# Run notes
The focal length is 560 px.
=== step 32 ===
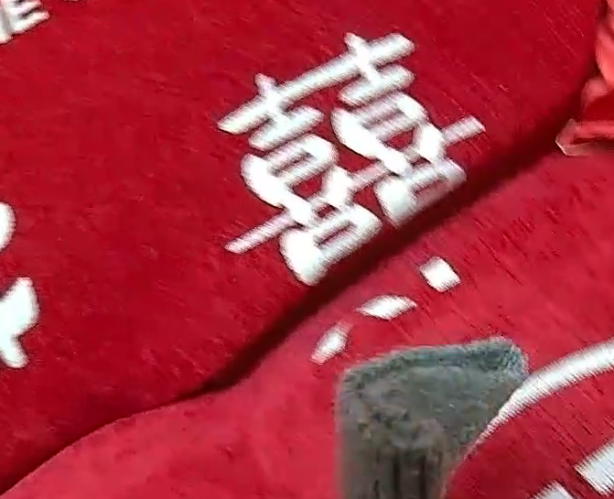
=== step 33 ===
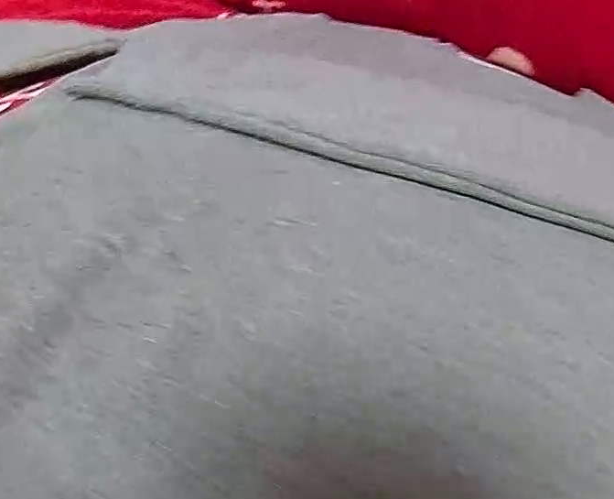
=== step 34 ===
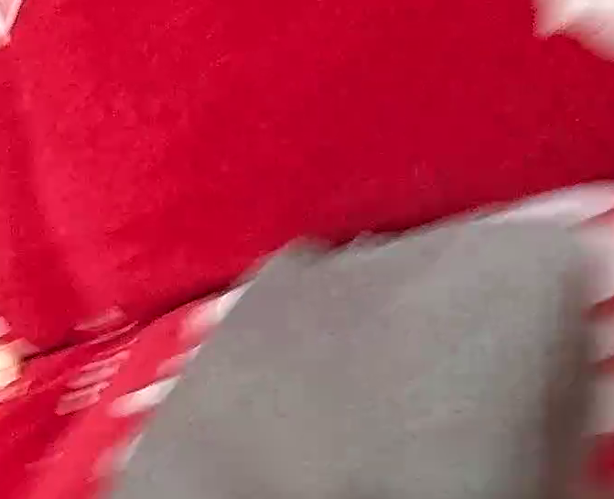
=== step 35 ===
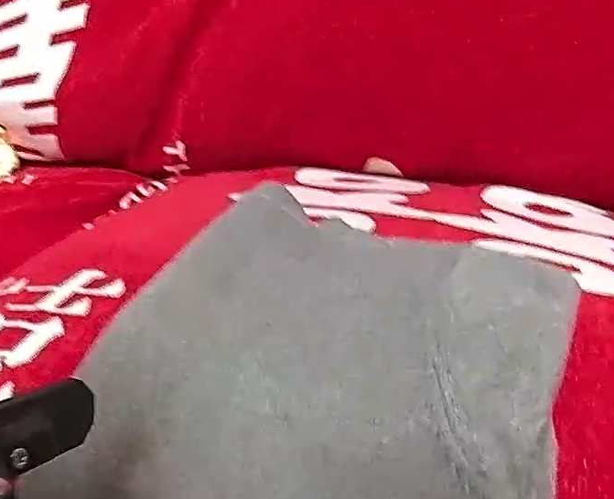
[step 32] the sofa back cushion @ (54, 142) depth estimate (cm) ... 37.1
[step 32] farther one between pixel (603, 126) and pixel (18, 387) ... pixel (603, 126)
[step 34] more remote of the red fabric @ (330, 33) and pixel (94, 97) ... pixel (94, 97)
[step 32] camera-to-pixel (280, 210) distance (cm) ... 39.1
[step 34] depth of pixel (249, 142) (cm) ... 33.0
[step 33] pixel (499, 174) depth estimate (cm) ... 23.3
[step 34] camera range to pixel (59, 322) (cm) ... 59.2
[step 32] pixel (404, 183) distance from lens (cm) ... 39.7
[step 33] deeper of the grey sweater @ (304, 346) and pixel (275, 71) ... pixel (275, 71)
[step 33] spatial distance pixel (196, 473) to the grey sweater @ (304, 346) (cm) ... 5.1
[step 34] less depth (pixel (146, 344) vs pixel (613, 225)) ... pixel (613, 225)
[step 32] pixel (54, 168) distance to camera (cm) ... 36.9
